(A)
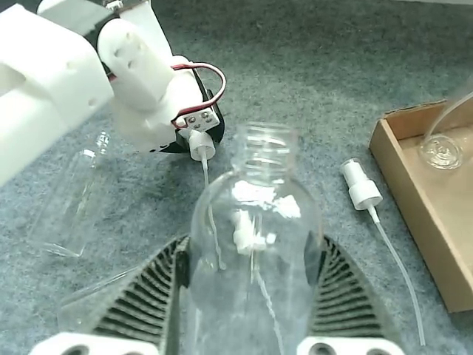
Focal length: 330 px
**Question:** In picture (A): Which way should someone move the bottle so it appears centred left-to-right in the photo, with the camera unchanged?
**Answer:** Right

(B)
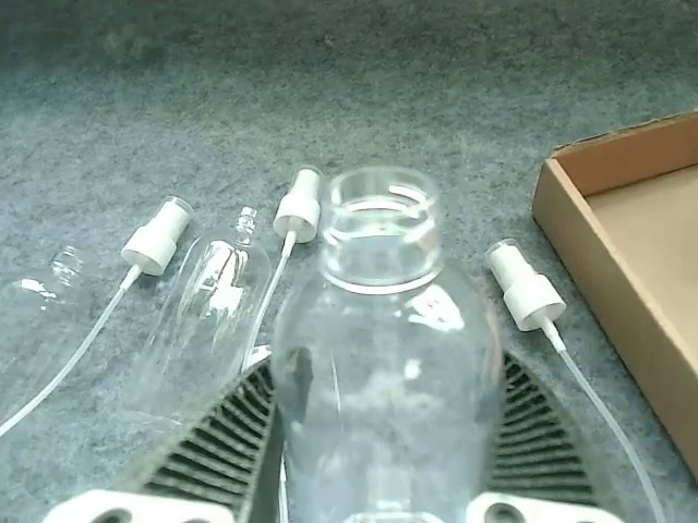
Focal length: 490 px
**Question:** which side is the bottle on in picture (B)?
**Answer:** Left

